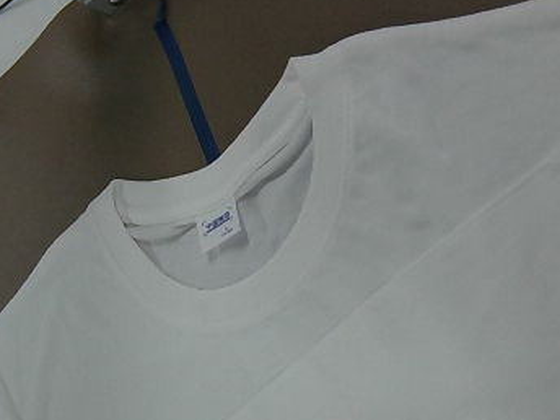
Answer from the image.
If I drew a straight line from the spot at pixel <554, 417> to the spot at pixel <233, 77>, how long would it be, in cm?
25.2 cm
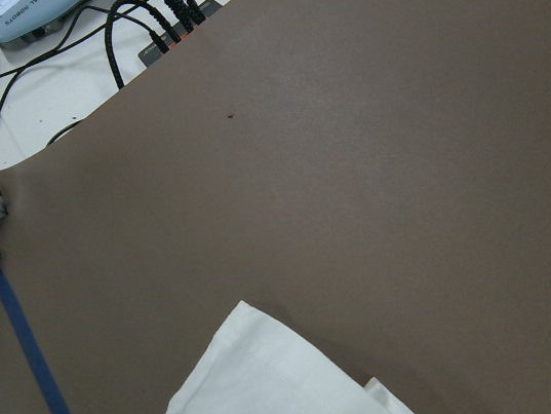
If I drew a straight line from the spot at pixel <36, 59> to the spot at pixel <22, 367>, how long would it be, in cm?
36.4 cm
